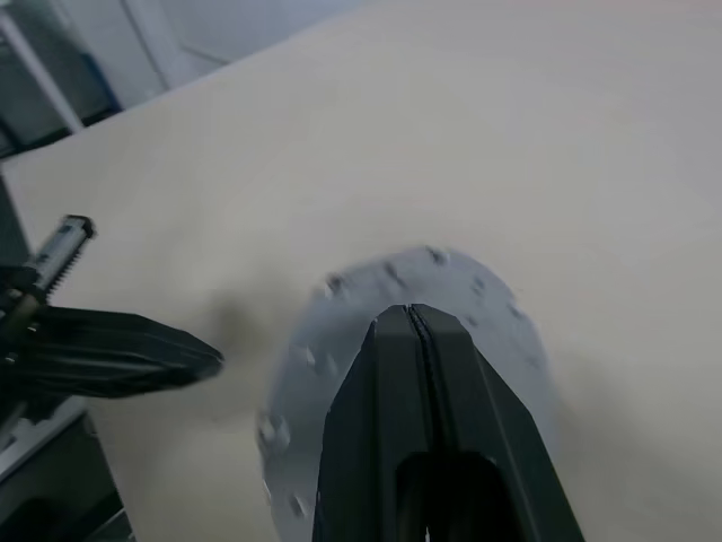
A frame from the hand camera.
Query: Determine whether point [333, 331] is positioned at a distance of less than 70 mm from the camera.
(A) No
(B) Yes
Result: A
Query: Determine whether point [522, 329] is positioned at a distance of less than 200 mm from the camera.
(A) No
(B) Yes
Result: B
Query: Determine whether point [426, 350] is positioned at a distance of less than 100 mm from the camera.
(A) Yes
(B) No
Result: A
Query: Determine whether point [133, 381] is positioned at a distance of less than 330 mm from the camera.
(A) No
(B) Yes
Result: B
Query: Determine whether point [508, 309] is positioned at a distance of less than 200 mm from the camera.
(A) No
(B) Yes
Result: B
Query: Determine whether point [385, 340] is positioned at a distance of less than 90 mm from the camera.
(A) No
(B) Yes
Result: B
